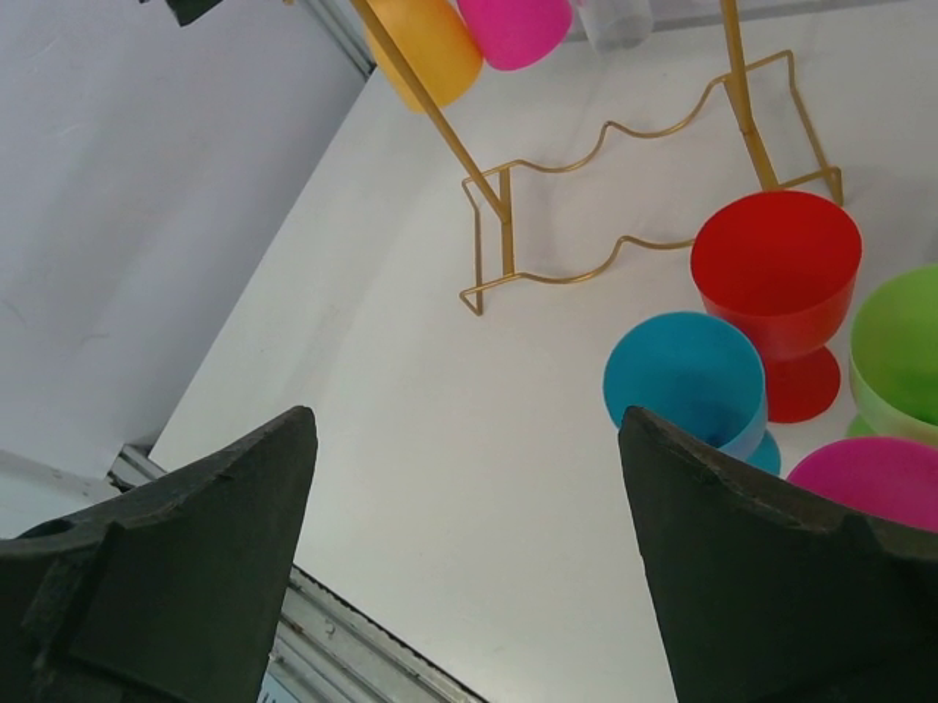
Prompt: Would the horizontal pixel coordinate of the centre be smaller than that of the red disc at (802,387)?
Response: yes

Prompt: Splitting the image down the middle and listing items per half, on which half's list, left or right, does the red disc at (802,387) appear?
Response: right

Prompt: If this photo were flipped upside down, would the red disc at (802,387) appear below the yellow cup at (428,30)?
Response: no

